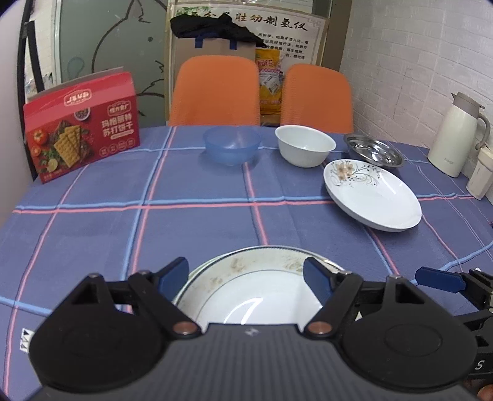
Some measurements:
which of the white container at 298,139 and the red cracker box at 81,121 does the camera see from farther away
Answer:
the white container
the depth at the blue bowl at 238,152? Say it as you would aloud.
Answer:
thirty-seven centimetres
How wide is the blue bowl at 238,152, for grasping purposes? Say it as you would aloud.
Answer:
nine centimetres
